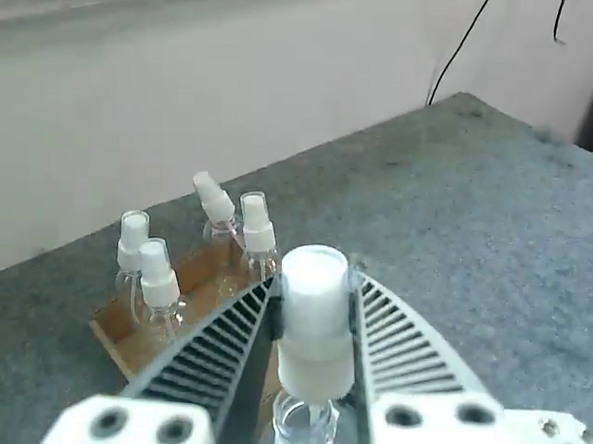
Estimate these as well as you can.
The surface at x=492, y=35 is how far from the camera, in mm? It's 711 mm away.
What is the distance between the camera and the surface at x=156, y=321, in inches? Close to 11.2 in.
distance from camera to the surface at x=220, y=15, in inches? 17.0 in or so.
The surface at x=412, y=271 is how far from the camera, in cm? 43.7 cm.
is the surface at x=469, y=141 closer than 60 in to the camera yes
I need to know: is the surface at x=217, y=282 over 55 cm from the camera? no
